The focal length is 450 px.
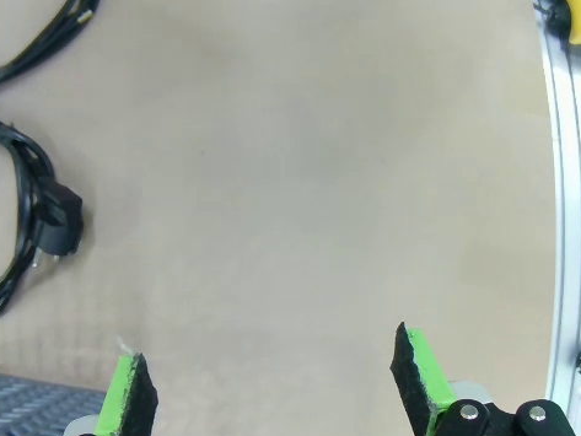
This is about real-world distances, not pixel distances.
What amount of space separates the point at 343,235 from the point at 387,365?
9.1 centimetres

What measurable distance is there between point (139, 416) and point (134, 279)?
18.6cm

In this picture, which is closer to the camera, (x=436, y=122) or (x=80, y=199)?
(x=80, y=199)

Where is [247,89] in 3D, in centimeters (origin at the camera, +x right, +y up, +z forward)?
(-2.9, 8.8, 29.3)

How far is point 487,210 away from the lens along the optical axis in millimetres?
288

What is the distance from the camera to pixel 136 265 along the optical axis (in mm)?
283

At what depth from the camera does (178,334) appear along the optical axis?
0.28 metres

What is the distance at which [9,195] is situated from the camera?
286 millimetres

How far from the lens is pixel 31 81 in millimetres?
293

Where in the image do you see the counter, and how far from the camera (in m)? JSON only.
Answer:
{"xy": [316, 162], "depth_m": 0.289}

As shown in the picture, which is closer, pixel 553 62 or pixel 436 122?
pixel 436 122

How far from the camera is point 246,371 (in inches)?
10.94

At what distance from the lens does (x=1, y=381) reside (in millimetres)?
258

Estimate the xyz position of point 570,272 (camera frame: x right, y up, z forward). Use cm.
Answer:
(31.2, -5.6, 42.6)

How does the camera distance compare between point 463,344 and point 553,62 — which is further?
point 553,62

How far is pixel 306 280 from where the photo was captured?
0.929 ft

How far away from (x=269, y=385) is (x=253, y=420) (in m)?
0.03

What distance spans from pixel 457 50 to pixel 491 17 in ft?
0.16
